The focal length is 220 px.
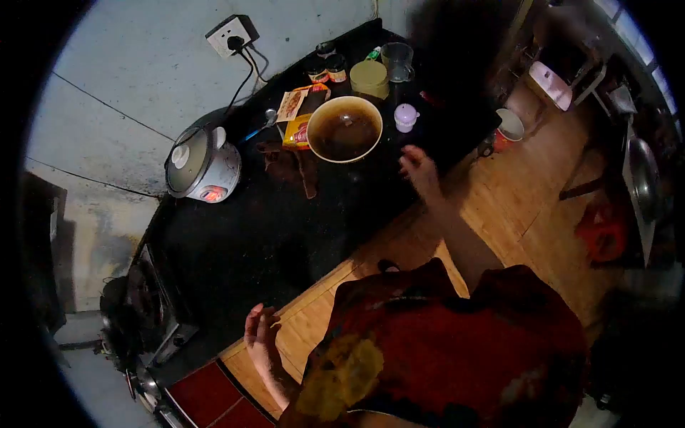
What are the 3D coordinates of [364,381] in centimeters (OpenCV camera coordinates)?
(0.8, 18.2, 18.5)

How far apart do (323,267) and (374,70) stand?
514 millimetres

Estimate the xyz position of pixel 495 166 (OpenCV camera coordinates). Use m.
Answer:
(0.940, -0.311, 1.255)

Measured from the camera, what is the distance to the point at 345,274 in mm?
1272

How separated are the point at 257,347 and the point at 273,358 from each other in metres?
0.036

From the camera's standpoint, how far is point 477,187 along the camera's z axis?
130.7 centimetres

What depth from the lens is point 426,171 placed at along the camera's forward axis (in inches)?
17.00

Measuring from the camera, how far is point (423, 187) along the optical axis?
0.422 m

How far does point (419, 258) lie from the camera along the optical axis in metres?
1.220

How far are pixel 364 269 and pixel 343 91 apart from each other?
35.83 inches

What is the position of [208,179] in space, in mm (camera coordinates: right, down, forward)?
(-360, -80, 443)

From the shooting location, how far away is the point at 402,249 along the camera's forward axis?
1190 mm

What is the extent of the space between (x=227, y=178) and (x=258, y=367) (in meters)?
0.456

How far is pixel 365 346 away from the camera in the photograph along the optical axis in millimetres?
216

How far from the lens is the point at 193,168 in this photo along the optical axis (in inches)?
16.07

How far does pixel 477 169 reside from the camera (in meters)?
1.308

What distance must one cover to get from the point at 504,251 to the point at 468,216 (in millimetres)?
342
